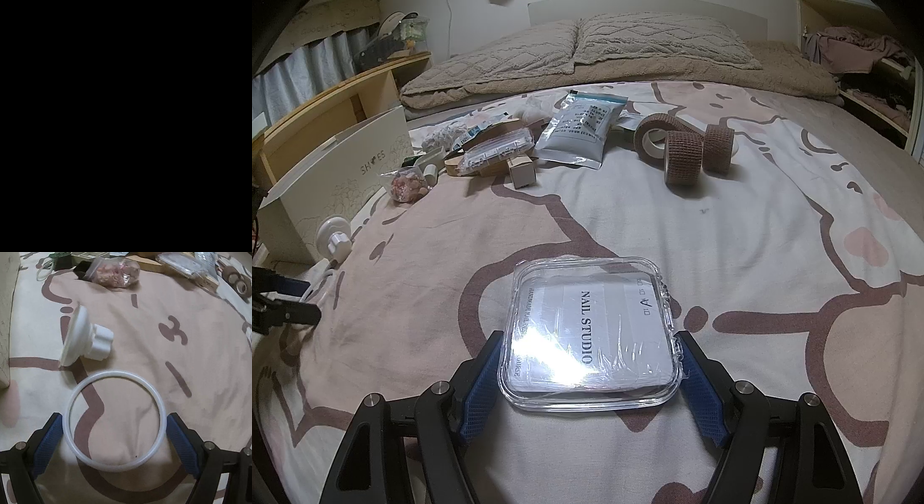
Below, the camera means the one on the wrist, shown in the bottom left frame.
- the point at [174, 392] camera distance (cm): 12.4
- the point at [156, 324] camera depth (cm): 14.7
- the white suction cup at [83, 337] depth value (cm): 9.8
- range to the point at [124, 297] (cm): 15.6
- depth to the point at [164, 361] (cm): 13.3
